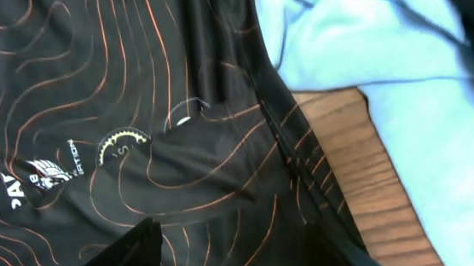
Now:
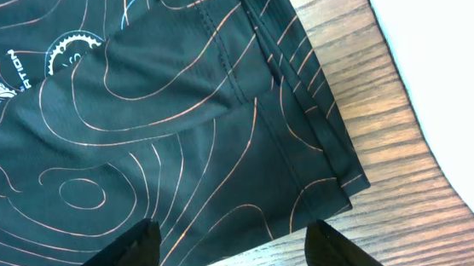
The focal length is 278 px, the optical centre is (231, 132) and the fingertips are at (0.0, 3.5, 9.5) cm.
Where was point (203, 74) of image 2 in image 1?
[232, 173]
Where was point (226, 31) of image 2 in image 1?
[253, 139]
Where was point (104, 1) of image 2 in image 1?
[152, 106]
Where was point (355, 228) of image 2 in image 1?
out of view
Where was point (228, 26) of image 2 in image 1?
[254, 136]
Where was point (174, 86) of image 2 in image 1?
[206, 180]
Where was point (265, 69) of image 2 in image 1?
[285, 170]
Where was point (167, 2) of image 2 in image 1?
[205, 115]
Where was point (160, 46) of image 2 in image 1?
[197, 146]
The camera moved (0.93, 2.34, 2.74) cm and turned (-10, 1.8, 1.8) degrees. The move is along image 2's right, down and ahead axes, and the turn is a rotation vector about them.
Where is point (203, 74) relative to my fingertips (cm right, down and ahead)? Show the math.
Same point in image 1: (232, 173)
Lens distortion: small
Corrected for the turn = (232, 173) rotated by (10, -1.8, -1.8) degrees = (224, 124)
Disparity in y = 124 - 74 = 50 px
Pixels from centre = 124 - 132 = -8 px
Depth = (focal length * move down - pixels from centre * move ahead) / disparity = (278 * 2.34 - (-8) * 2.74) / 50 = (650.52 - (-21.92)) / 50 = 672.44 / 50 = 13.4 cm
Right of the camera = (x - centre x) * depth / focal length = (203 - 231) * 13.4 / 278 = -1.3 cm
Down from the camera = (y - centre y) * depth / focal length = (74 - 132) * 13.4 / 278 = -2.8 cm
From the fingertips = (right, down, depth) - fingertips = (-1.3, -2.8, 13.4) - (0.0, 3.5, 9.5) = (-1.3, -6.3, 3.9) cm
Between the fingers? no
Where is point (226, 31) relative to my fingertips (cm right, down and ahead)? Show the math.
Same point in image 1: (253, 139)
Lens distortion: small
Corrected for the turn = (253, 139) rotated by (10, -1.8, -1.8) degrees = (244, 90)
Disparity in y = 90 - 31 = 59 px
Pixels from centre = 90 - 132 = -42 px
Depth = (focal length * move down - pixels from centre * move ahead) / disparity = (278 * 2.34 - (-42) * 2.74) / 59 = (650.52 - (-115.08)) / 59 = 765.6 / 59 = 13.0 cm
Right of the camera = (x - centre x) * depth / focal length = (226 - 231) * 13.0 / 278 = -0.2 cm
Down from the camera = (y - centre y) * depth / focal length = (31 - 132) * 13.0 / 278 = -4.7 cm
From the fingertips = (right, down, depth) - fingertips = (-0.2, -4.7, 13.0) - (0.0, 3.5, 9.5) = (-0.2, -8.2, 3.5) cm
Between the fingers? no
